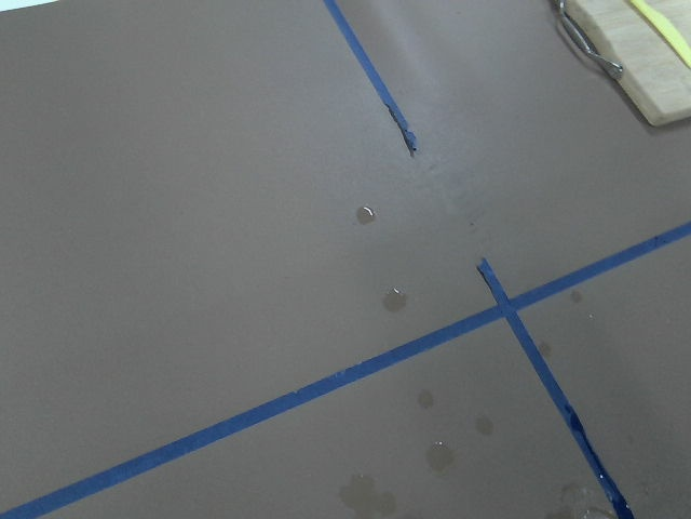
depth from camera for the spot at pixel 469,117
No need to be exact. Answer in a sentence.
Answer:
The distance between the lens and the spot at pixel 469,117 is 0.44 meters.
depth from camera for the spot at pixel 559,136
No need to be exact. Answer in a sentence.
Answer:
The distance between the lens and the spot at pixel 559,136 is 0.45 meters.
depth from camera for the spot at pixel 48,64
No need to be exact. Answer in a sentence.
Answer:
The distance between the lens and the spot at pixel 48,64 is 0.41 meters.
depth from camera for the spot at pixel 97,361
No need to be exact. Answer in a sentence.
Answer:
The distance between the lens and the spot at pixel 97,361 is 0.33 meters.
depth from camera for the spot at pixel 591,277
No need to be exact. Answer in a sentence.
Answer:
The distance between the lens and the spot at pixel 591,277 is 0.39 meters.
depth from camera for the spot at pixel 628,229
No need to be exact. Answer in a sentence.
Answer:
The distance between the lens and the spot at pixel 628,229 is 0.42 meters.
Report the depth value at the spot at pixel 531,407. No need to be exact. Answer in a sentence.
Answer:
The camera sees the spot at pixel 531,407 at a depth of 0.35 meters.
Give me the direct distance from the spot at pixel 531,407 to the spot at pixel 591,277. No need to be exact. Answer in a sentence.
Answer:
A string stretched from the spot at pixel 531,407 to the spot at pixel 591,277 would measure 0.12 meters.
